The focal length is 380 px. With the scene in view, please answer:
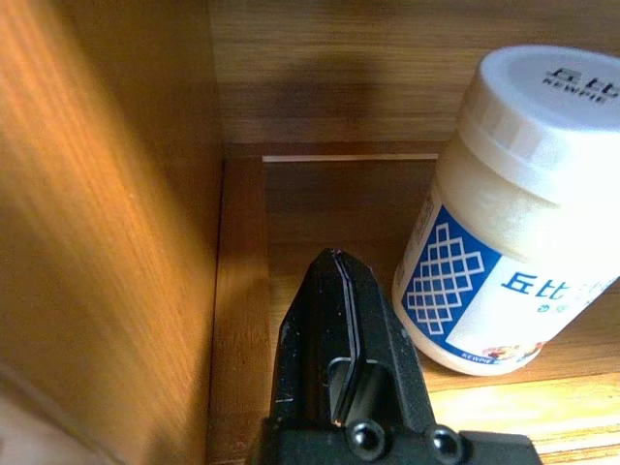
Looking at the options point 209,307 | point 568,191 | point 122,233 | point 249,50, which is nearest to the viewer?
point 122,233

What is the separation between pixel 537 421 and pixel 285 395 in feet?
0.325

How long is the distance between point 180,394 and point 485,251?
80mm

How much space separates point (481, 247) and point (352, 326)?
1.83 inches

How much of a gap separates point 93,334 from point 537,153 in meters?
0.086

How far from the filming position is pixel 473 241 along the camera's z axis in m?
0.099

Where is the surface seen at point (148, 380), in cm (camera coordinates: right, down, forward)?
(-2.9, 2.6, 6.7)

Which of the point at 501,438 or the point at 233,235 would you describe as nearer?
the point at 501,438

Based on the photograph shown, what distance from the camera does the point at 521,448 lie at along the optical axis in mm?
61

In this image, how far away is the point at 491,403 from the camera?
4.74 inches

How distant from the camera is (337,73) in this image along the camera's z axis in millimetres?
204

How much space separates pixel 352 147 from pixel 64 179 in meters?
0.201

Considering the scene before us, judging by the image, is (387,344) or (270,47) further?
(270,47)

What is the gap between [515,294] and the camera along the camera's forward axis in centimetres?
10.0

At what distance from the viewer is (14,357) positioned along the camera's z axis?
36 mm

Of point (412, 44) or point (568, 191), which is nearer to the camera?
point (568, 191)

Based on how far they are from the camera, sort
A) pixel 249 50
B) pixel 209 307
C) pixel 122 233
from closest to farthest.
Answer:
pixel 122 233, pixel 209 307, pixel 249 50

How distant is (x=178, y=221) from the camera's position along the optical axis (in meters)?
0.086

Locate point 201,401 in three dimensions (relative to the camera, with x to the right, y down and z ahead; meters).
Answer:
(-0.029, 0.045, 0.101)

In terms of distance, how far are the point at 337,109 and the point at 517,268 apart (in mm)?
152

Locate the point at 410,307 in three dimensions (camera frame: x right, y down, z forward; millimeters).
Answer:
(35, 26, 134)

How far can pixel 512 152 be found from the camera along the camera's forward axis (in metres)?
0.081

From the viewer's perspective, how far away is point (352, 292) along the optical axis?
82 mm
